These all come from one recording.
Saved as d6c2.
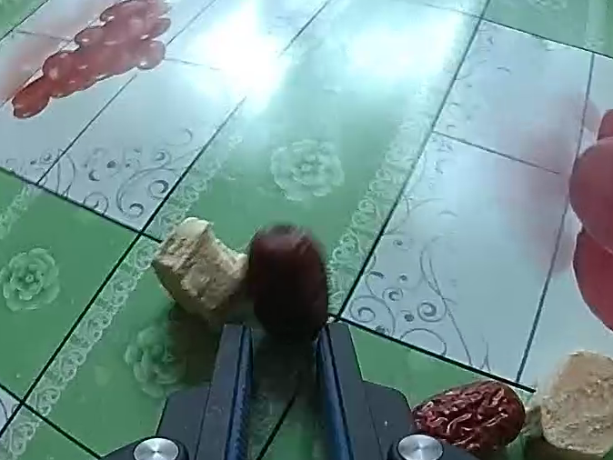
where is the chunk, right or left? Right.
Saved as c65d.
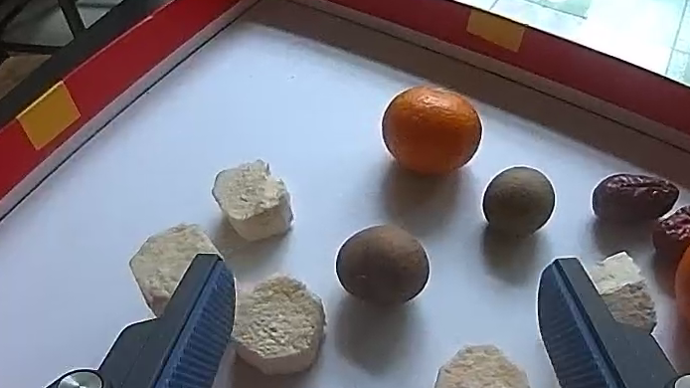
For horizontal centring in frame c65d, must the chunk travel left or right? Left.
